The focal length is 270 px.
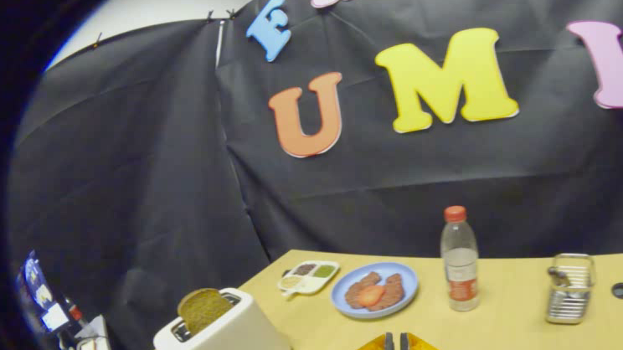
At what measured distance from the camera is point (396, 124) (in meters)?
0.765

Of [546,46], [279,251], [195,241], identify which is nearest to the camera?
[546,46]

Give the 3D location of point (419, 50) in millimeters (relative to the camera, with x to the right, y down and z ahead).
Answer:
(272, -433, 668)

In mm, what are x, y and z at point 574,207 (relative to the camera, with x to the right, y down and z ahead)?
(665, 67, 443)

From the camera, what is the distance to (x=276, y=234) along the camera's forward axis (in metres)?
1.169

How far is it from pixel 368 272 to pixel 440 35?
0.787 m

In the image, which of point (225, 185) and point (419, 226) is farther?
point (225, 185)

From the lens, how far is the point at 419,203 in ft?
2.477

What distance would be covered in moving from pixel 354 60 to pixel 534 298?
2.968 feet

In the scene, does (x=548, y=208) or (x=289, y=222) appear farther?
(x=289, y=222)

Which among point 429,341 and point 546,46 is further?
point 546,46

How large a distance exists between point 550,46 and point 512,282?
2.322 ft

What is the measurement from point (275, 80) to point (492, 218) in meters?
0.972

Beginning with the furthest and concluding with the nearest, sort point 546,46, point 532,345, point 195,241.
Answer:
point 195,241 > point 546,46 > point 532,345

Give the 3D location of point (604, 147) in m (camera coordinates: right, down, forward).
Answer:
(0.687, -0.128, 0.363)

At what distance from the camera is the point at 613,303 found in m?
0.179

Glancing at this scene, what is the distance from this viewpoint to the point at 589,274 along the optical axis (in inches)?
9.41

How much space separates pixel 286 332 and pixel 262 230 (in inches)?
29.14

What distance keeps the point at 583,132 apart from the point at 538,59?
0.253 m

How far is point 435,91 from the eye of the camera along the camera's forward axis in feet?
2.188

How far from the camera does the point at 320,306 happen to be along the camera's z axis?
1.910 ft

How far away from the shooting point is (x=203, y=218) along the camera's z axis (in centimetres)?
111.1

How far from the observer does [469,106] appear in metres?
0.613
